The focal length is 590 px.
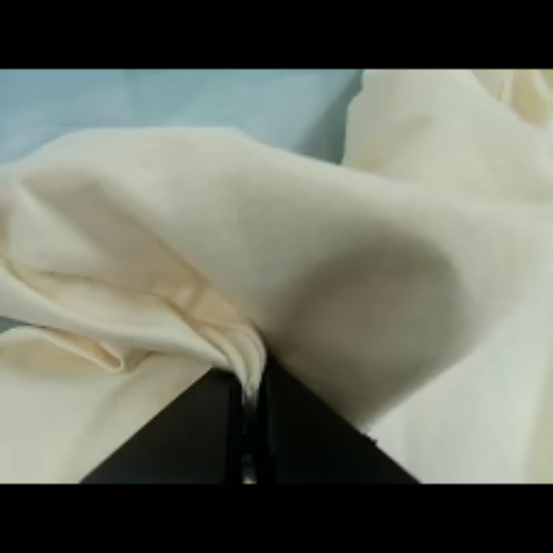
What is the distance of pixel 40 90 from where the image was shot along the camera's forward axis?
16.6 cm
